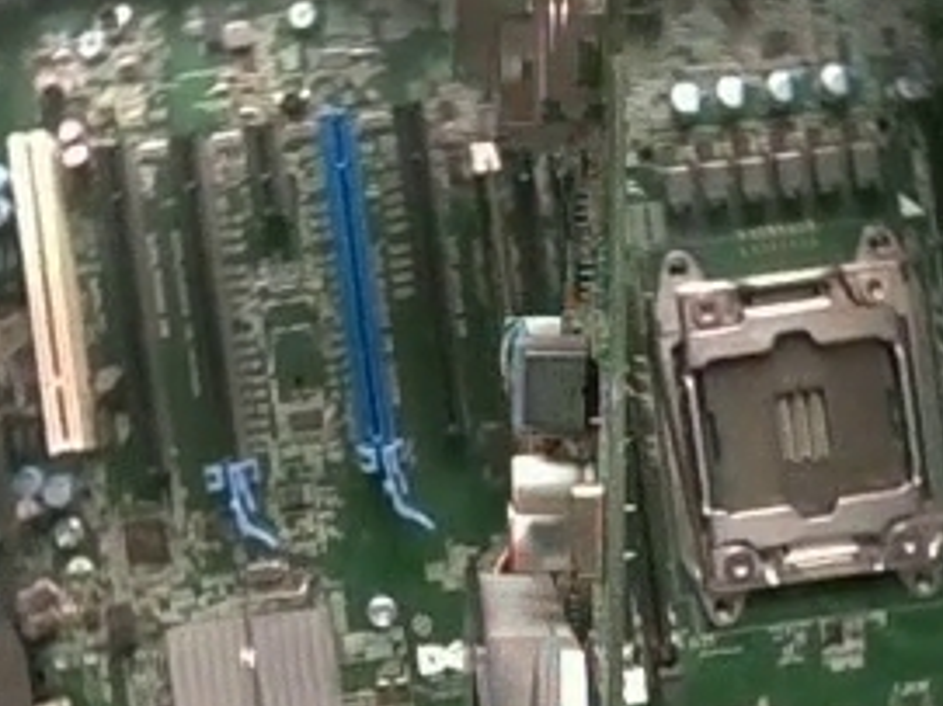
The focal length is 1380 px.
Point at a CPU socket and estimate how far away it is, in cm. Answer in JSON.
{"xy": [798, 394], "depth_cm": 37.6}
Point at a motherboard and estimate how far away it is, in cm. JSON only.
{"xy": [255, 279], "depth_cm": 37.7}
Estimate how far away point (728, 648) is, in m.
0.377
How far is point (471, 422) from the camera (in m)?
0.375
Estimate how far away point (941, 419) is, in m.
0.378
